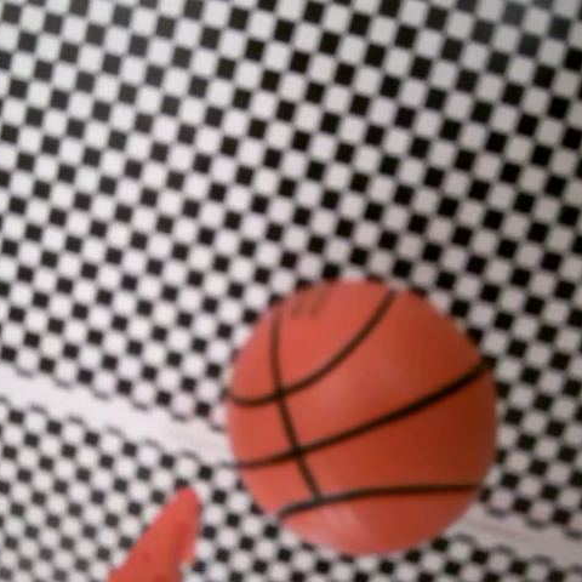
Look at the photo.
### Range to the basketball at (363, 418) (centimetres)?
7.4

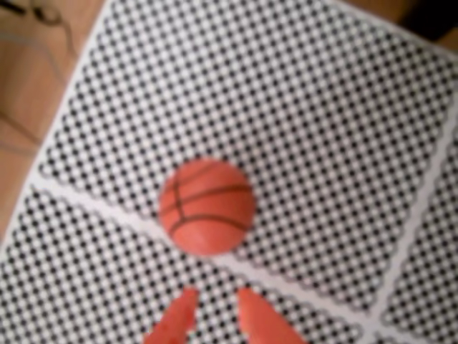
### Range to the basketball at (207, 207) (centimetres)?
12.4

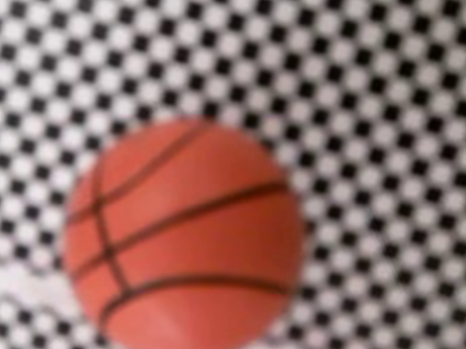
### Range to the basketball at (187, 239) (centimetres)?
9.3

